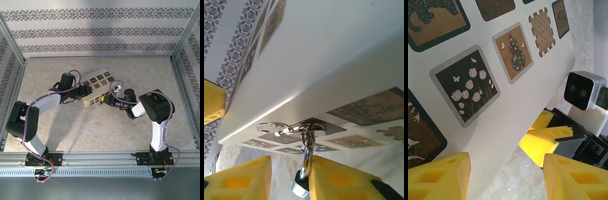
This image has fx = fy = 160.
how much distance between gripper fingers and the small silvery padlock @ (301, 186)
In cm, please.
about 1.3cm
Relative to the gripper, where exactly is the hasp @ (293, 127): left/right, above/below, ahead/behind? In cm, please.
0.2cm right, 2.5cm up, 0.0cm forward
